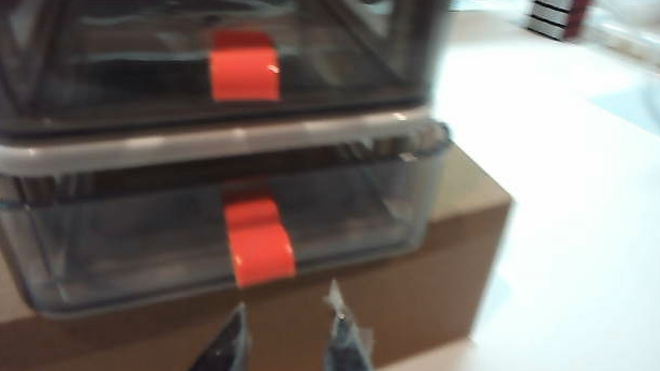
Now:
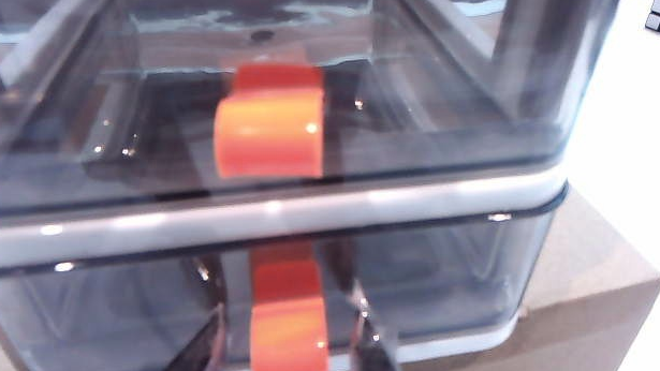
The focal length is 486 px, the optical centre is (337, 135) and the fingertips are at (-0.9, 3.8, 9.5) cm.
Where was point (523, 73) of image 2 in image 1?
[405, 48]
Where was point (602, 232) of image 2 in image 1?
[471, 169]
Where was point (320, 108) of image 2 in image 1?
[275, 58]
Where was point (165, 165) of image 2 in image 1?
[155, 104]
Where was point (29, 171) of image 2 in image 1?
[52, 108]
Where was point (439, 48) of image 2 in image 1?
[347, 31]
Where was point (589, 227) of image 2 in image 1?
[463, 167]
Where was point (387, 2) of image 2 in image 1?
[309, 0]
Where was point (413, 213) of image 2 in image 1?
[339, 138]
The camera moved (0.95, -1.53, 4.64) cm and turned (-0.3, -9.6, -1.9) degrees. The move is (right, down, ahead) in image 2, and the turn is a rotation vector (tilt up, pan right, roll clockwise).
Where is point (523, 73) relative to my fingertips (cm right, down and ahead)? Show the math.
Match in image 1: (405, 48)
Lens distortion: small
Corrected for the turn = (405, 48) rotated by (0.3, 9.6, 1.9) degrees = (494, 46)
Parallax in x = 494 - 523 = -29 px
Pixels from centre = 494 - 337 = 157 px
Depth = (focal length * move right - pixels from centre * move ahead) / parallax = (486 * 0.95 - 157 * 4.64) / (-29) = (461.7 - 728.48) / (-29) = -266.78 / (-29) = 9.2 cm
Right of the camera = (x - centre x) * depth / focal length = (523 - 337) * 9.2 / 486 = 3.5 cm
Down from the camera = (y - centre y) * depth / focal length = (73 - 135) * 9.2 / 486 = -1.2 cm
Offset = (right, down, depth) - fingertips = (3.5, -1.2, 9.2) - (-0.9, 3.8, 9.5) = (4.4, -5.0, -0.3) cm
Is that point where the fingertips would close? no
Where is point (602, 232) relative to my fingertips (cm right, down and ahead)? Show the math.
Match in image 1: (471, 169)
Lens distortion: small
Corrected for the turn = (471, 169) rotated by (0.3, 9.6, 1.9) degrees = (562, 175)
Parallax in y = 175 - 232 = -57 px
Pixels from centre = 175 - 135 = 40 px
Depth = (focal length * move down - pixels from centre * move ahead) / parallax = (486 * (-1.53) - 40 * 4.64) / (-57) = (-743.58 - 185.6) / (-57) = -929.18 / (-57) = 16.3 cm
Right of the camera = (x - centre x) * depth / focal length = (602 - 337) * 16.3 / 486 = 8.9 cm
Down from the camera = (y - centre y) * depth / focal length = (232 - 135) * 16.3 / 486 = 3.3 cm
Offset = (right, down, depth) - fingertips = (8.9, 3.3, 16.3) - (-0.9, 3.8, 9.5) = (9.8, -0.5, 6.8) cm
Is that point where the fingertips would close? no
